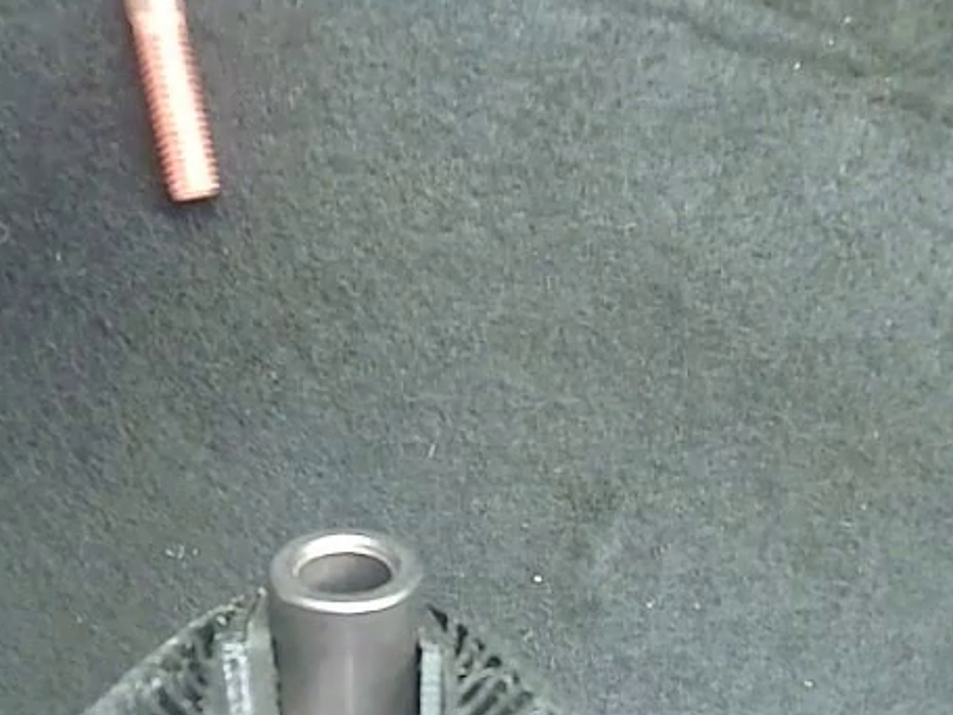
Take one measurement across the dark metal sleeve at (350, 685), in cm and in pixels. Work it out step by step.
Real size ≈ 1.9 cm
Endpoints: (279, 685), (419, 685)
Apparent size = 419 − 279 = 140 px
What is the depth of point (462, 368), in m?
0.182
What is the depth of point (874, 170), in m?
0.176
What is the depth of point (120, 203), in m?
0.178
